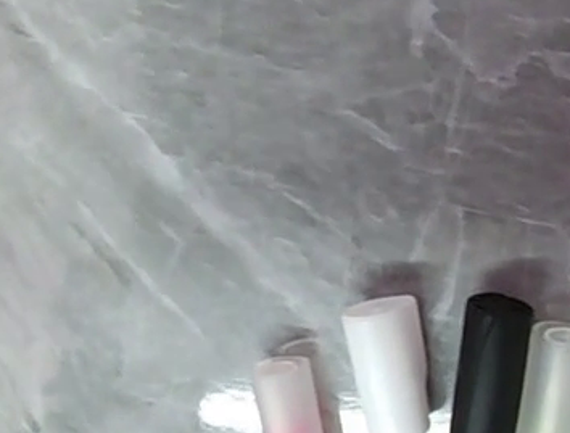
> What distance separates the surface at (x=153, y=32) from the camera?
Depth: 17.2 cm.
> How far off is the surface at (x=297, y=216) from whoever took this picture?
Maybe 16.1 cm.
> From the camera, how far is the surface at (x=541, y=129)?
Its depth is about 13.3 cm.
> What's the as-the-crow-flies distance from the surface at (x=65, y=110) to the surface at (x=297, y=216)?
Roughly 7.9 cm in a straight line.
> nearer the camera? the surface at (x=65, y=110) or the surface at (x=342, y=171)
I'd say the surface at (x=342, y=171).
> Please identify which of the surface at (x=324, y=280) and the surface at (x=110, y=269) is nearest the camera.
It's the surface at (x=324, y=280).
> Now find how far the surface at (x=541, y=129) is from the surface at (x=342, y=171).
My estimate is 4.6 cm.
